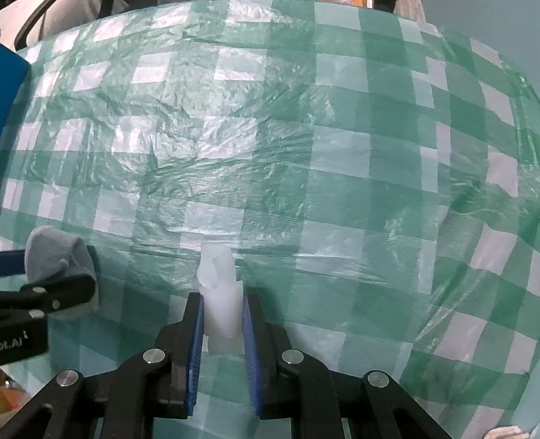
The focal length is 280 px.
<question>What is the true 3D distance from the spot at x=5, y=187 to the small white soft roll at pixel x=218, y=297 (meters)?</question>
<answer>Straight-line distance, the spot at x=5, y=187 to the small white soft roll at pixel x=218, y=297: 0.259 metres.</answer>
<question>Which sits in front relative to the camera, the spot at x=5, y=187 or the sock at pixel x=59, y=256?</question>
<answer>Of the spot at x=5, y=187 and the sock at pixel x=59, y=256, the camera is closer to the sock at pixel x=59, y=256.</answer>
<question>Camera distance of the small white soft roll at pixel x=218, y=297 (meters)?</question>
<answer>From the viewpoint of this photo, the small white soft roll at pixel x=218, y=297 is 0.113 metres away.</answer>
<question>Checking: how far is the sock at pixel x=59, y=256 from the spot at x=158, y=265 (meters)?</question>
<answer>Between the sock at pixel x=59, y=256 and the spot at x=158, y=265, the distance is 0.064 metres.</answer>
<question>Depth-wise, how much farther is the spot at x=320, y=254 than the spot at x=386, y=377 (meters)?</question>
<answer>The spot at x=320, y=254 is more remote from the camera than the spot at x=386, y=377 by 0.088 metres.</answer>
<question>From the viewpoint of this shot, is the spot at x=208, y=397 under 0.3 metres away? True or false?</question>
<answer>true</answer>
